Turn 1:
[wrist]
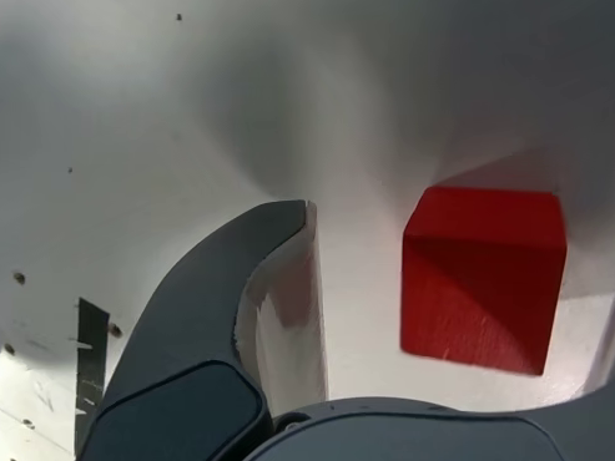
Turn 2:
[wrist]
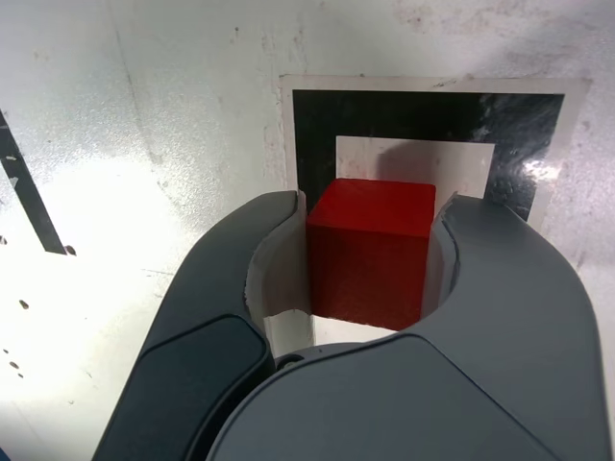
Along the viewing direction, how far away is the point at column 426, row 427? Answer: 5.0cm.
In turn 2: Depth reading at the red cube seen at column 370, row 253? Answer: 11.1cm.
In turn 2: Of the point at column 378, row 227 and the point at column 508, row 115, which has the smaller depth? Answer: The point at column 378, row 227.
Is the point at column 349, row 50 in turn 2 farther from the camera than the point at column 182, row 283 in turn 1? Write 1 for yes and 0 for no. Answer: 1
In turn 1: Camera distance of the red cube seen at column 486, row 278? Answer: 12.5cm.
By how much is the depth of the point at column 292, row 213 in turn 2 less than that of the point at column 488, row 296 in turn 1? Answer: 2.2cm.
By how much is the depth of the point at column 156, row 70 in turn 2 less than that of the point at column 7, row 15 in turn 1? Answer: 3.6cm.
